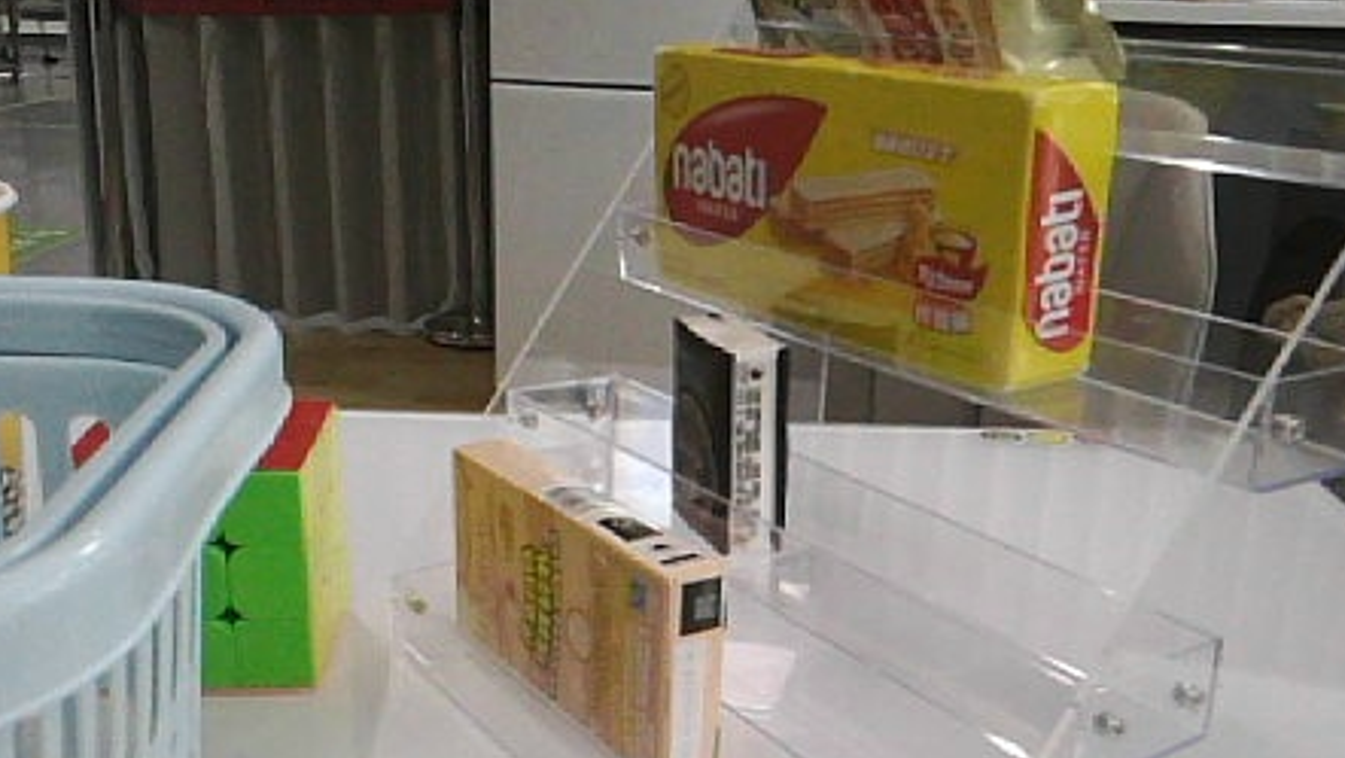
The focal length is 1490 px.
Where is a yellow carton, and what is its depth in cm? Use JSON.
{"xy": [896, 208], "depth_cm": 48.6}
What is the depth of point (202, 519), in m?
0.28
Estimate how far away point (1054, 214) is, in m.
0.45
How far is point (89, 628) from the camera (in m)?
0.22
